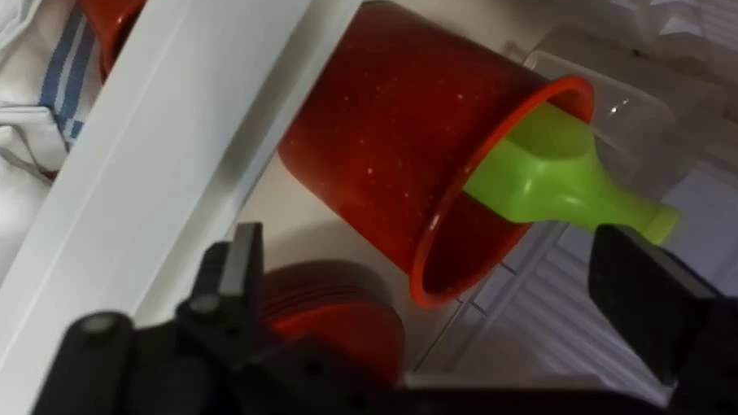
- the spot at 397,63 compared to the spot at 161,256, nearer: The spot at 161,256.
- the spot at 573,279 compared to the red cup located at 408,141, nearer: The red cup located at 408,141.
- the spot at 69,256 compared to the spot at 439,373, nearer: The spot at 69,256.
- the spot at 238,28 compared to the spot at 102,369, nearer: The spot at 102,369.
